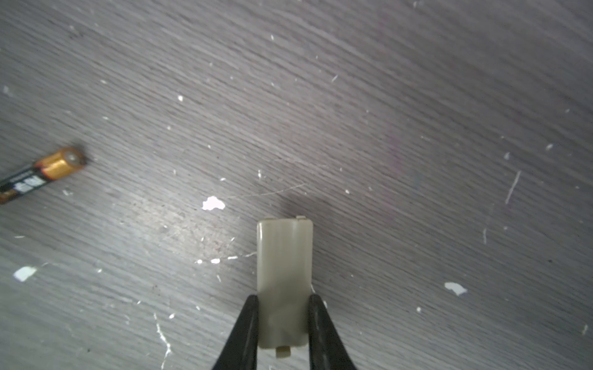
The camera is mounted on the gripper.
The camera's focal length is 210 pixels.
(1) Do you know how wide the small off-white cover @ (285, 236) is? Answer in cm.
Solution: 2.3 centimetres
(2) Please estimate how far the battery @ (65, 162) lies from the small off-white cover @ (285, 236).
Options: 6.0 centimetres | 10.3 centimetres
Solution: 10.3 centimetres
